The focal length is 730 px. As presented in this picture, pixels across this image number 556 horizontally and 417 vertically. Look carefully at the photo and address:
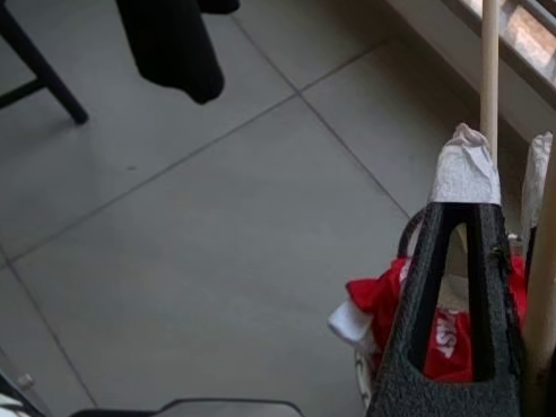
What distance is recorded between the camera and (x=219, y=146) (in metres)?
1.441

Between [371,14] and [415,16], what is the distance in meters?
0.176

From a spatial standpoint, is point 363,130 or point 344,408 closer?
point 344,408

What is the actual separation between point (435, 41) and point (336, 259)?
442mm

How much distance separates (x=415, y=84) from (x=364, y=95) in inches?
4.04

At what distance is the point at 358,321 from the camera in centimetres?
89.5

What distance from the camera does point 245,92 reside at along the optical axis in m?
1.488

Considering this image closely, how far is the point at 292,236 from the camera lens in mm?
1332

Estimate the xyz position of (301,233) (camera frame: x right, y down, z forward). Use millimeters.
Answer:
(46, 42, 1333)

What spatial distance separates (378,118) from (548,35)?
1.290ft

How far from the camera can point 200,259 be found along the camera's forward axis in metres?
1.344

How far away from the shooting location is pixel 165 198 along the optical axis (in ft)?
4.631

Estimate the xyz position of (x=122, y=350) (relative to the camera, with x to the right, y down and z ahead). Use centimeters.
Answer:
(-24.1, 22.9, 129.5)

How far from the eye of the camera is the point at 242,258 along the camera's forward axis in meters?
1.330

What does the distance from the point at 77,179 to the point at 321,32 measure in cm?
54.2

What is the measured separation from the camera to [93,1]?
5.427 ft

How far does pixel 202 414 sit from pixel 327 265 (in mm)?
395

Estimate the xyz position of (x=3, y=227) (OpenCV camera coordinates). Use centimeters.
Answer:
(-46.5, 3.1, 143.8)

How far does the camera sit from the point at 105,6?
1.644 metres

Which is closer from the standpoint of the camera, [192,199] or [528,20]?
[528,20]
